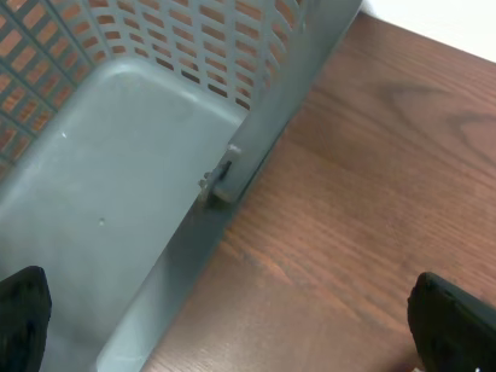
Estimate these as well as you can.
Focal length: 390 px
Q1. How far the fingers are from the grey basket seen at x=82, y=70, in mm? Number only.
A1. 415

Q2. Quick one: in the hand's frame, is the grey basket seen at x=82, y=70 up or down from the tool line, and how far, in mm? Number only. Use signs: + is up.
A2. -38

